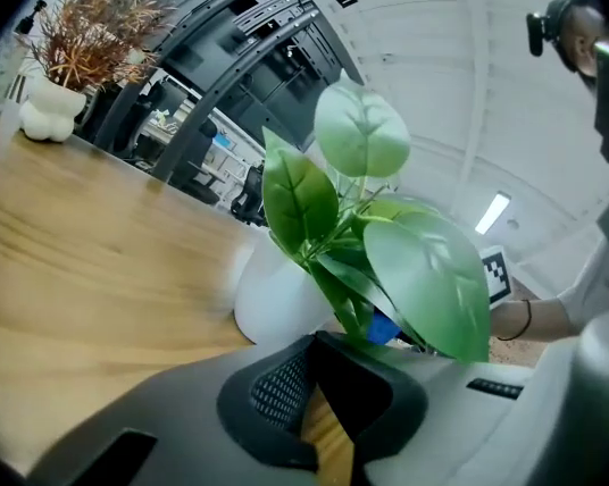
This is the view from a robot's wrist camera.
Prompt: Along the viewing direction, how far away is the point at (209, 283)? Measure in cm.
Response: 17.0 centimetres

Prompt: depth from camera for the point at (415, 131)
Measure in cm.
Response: 207.1 centimetres

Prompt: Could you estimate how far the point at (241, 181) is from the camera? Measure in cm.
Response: 283.4 centimetres

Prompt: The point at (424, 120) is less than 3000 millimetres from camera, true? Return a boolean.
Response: True

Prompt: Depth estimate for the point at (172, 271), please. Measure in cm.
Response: 14.3 centimetres

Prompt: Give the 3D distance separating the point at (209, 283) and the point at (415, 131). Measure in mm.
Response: 3138 millimetres

